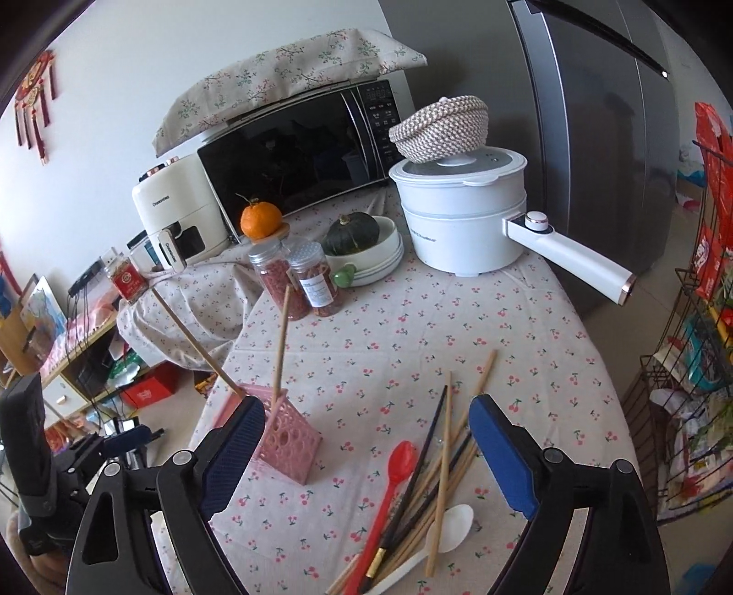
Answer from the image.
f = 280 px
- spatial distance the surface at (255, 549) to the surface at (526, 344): 41.4 centimetres.
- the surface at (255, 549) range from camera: 21.8 centimetres.
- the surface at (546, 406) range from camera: 26.0 centimetres.
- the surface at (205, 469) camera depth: 6.5 centimetres.
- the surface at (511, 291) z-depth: 40.4 centimetres.
